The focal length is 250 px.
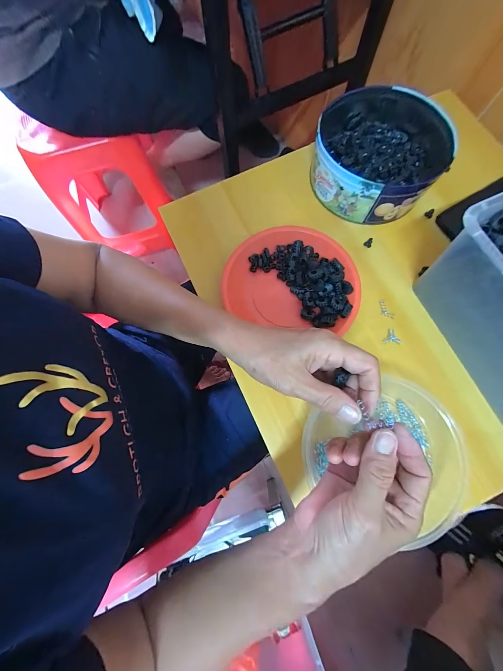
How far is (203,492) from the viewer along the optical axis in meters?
0.401

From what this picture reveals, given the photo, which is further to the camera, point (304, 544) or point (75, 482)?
point (304, 544)

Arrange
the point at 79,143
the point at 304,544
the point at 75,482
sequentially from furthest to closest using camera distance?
the point at 79,143, the point at 304,544, the point at 75,482

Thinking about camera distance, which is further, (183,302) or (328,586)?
(183,302)

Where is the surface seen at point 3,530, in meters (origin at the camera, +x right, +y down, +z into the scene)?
(-0.138, 0.108, 0.141)

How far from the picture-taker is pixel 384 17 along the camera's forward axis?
0.513 m

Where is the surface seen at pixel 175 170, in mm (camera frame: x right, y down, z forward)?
(-232, -502, 770)

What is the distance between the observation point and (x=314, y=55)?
548 mm

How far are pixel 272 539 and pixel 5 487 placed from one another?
20.7 cm

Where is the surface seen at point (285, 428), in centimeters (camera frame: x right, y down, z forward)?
(4.7, 12.8, 35.0)

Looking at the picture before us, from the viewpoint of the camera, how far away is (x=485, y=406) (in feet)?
1.086

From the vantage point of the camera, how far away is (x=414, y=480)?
20.0 centimetres

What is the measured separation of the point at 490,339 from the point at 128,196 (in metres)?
1.229

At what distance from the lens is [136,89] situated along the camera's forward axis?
546mm

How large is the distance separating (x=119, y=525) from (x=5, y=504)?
3.18 inches

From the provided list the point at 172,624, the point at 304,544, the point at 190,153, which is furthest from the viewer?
the point at 190,153

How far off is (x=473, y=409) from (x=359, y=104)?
48.2 cm

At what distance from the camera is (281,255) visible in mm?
395

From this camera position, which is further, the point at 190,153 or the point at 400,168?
the point at 190,153

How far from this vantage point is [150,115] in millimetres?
592

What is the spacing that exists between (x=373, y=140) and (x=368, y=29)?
0.365 meters

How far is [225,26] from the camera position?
428mm

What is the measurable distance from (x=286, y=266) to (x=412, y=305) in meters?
0.199
